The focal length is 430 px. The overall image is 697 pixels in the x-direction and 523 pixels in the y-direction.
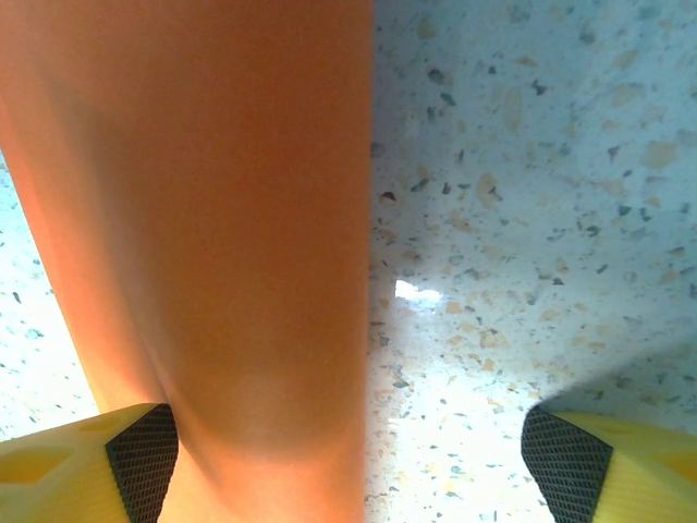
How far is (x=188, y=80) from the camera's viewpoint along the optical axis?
69mm

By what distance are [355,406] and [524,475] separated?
0.042 m

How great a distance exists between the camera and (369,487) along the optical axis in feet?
0.369

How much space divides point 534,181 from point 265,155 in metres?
0.044

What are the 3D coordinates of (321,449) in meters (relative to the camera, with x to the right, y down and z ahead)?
(-0.007, 0.044, 0.103)

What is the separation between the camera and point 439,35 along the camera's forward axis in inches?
2.42

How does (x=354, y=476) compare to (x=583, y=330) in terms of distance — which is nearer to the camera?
(x=583, y=330)

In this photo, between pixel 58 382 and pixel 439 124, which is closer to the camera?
pixel 439 124

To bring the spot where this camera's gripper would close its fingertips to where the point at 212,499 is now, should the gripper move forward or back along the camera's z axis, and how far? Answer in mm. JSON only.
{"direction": "forward", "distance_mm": 25}

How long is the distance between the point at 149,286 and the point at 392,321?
0.051 meters

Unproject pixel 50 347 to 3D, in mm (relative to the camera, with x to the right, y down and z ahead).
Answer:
(-85, 23, 119)

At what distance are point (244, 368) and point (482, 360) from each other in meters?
0.050

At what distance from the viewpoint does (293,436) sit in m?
0.100

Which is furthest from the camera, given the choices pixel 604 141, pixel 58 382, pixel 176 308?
pixel 58 382

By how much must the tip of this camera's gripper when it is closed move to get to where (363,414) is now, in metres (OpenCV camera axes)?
(0.002, 0.000, 0.007)

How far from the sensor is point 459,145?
0.068m

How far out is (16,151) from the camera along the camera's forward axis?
90mm

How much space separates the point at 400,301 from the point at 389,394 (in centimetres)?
2.5

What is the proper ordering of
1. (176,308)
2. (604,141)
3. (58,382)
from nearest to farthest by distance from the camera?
1. (604,141)
2. (176,308)
3. (58,382)

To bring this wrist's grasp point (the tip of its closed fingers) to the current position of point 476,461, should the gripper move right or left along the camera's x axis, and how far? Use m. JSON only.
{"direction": "right", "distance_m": 0.028}

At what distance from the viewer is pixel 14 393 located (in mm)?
136

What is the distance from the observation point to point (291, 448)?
10.2cm

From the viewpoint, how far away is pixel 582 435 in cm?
7.5

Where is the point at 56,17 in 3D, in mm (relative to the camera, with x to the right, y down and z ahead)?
(-49, -41, 70)

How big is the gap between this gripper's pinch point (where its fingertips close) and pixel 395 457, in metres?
0.019

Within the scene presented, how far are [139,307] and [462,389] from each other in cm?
7.3

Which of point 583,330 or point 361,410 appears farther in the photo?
point 361,410
